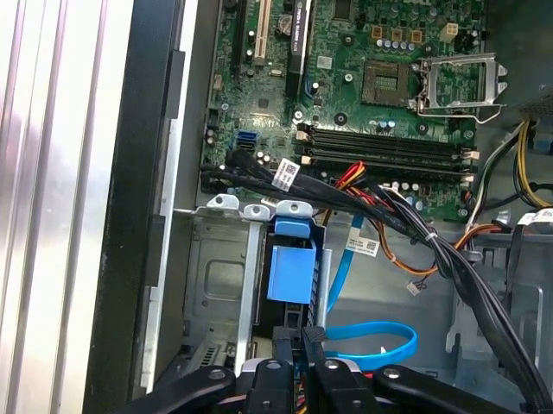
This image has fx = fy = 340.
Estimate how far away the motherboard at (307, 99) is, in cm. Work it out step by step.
Real size ~ 23.4 cm
Endpoints: (210, 94), (474, 110)
Size in the image = sqrt((474 - 210)**2 + (110 - 94)**2) = 264 px
Depth = focal length * real size / size in the image = 340 * 23.4 / 264 = 30.1 cm
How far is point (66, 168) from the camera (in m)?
0.323
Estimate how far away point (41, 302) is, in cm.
31.8
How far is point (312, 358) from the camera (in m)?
0.127
